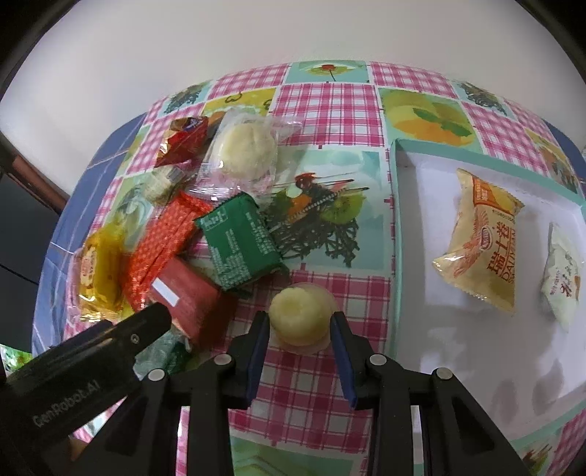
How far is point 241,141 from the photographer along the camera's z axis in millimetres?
165

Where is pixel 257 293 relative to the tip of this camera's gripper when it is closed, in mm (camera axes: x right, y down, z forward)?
(-29, -11, 28)

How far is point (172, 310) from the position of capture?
0.14 metres

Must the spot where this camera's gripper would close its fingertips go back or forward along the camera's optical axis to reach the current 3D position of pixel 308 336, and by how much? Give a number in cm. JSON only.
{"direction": "back", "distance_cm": 2.2}

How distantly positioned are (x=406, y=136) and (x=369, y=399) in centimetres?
22.0

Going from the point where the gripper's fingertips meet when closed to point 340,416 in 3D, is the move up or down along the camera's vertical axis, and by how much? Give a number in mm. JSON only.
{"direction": "down", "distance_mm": 65}

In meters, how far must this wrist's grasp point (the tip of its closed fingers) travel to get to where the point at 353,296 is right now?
0.04

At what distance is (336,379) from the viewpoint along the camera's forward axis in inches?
4.97

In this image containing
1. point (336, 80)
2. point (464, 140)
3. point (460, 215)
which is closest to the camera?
point (460, 215)

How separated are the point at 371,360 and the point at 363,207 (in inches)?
4.77

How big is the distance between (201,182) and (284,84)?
0.19m

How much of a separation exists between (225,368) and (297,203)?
0.456 feet

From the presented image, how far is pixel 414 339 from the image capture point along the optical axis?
12.2cm

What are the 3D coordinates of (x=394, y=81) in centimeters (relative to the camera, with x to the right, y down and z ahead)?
(13.0, -23.6, 21.0)

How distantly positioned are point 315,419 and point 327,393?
20mm

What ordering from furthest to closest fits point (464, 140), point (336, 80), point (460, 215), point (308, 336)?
point (336, 80)
point (464, 140)
point (460, 215)
point (308, 336)

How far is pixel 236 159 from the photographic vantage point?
0.539 feet

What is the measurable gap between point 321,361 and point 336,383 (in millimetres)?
18

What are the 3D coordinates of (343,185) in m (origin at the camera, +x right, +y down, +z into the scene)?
(0.038, -0.059, 0.177)

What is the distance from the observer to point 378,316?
0.444 feet

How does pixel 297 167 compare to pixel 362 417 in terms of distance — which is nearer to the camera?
pixel 362 417

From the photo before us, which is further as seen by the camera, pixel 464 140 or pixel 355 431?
pixel 464 140

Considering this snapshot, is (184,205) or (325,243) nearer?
(325,243)

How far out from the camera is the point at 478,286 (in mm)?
102

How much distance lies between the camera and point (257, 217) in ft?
0.50

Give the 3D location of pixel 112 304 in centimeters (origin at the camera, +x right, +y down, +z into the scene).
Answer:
(-18.8, 4.8, 16.8)

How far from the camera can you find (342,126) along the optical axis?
0.645ft
